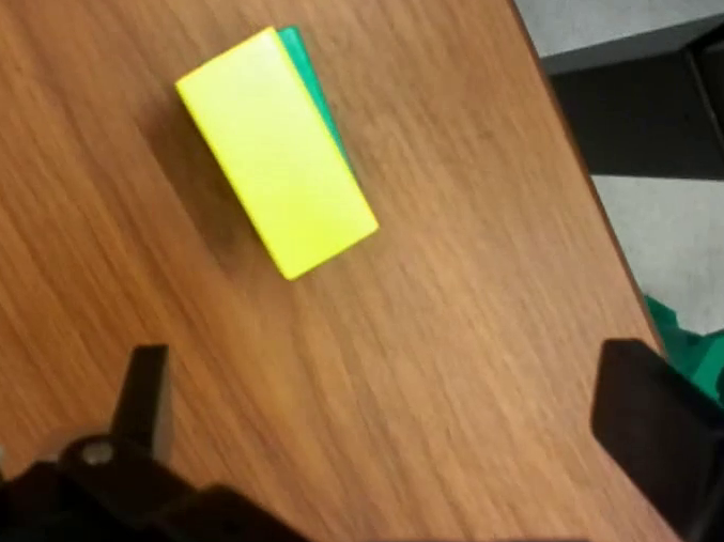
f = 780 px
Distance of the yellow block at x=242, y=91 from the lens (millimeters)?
197 millimeters
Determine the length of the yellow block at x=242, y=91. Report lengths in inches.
2.3 inches
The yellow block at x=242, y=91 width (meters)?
0.028 meters
